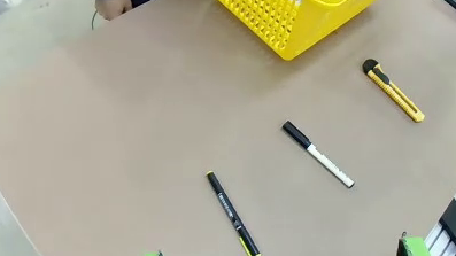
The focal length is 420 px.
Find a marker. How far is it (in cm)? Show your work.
Pixel: (291, 129)
Opposite edges: (285, 124), (352, 185)
Size in the image = √((352 - 285)² + (185 - 124)²) = 91 px
Physical size ≈ 13.5 cm
Distance from the camera = focal length · physical size / size in the image = 420 · 13.5 / 91 = 62.3 cm
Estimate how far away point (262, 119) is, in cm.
62.2
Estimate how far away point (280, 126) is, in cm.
62.5
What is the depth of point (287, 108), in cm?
64.3
